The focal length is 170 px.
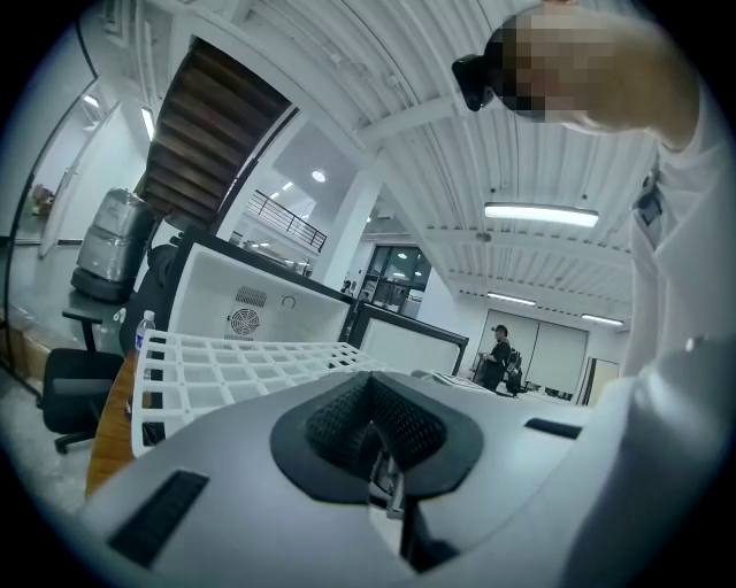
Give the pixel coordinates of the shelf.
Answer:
(229, 365)

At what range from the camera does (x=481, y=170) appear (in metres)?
1.424

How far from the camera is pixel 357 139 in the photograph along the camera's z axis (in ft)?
4.428

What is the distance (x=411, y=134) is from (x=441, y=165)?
1.587ft

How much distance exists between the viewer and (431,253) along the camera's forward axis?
3225 mm

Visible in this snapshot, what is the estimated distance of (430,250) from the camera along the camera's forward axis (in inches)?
125.28

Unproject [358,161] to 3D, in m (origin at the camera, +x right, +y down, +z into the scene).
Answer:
(-0.118, -1.422, 1.622)

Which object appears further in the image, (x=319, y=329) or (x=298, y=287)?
(x=319, y=329)

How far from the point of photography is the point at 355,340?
442 millimetres

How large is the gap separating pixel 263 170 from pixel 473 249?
3399mm

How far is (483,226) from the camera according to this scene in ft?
6.719

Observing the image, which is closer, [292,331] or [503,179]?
[292,331]

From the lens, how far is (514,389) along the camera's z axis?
3.413 meters

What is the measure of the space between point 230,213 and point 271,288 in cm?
101.6

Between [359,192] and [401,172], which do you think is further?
[401,172]

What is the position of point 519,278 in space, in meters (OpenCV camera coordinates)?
(3.402, -0.304, 3.212)

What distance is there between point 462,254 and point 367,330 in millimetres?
3557

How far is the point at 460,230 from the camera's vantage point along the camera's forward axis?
2.576 metres
